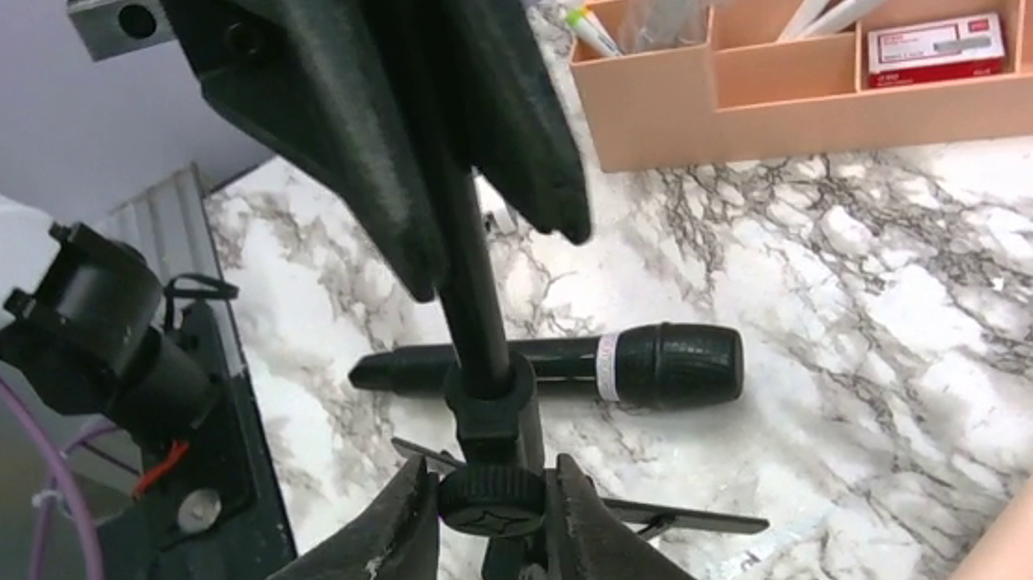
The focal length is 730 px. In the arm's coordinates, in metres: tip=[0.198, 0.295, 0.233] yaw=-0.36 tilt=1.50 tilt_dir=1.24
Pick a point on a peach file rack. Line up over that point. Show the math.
Peach file rack: pixel (787, 99)
Spot straight below the gripper: (502, 470)
Offset right in the picture ≈ 0.120 m
Offset up in the picture ≈ 0.332 m
Picture right, in the arm's axes = (cos(yaw), sin(yaw)) = (cos(-0.36), sin(-0.36)) = (0.936, -0.352)
Picture up, in the arm's axes = (-sin(yaw), cos(yaw)) = (0.352, 0.936)
Move = offset right × picture right + offset up × picture up = 0.120 × (0.936, -0.352) + 0.332 × (0.352, 0.936) = (0.229, 0.269) m
Target = tip + move = (0.198, 0.295) + (0.229, 0.269) = (0.427, 0.564) m
Length of the move = √(0.229² + 0.269²) = 0.353 m
Lined up before moving (within 0.02 m)? 0.353 ≥ 0.02, so no
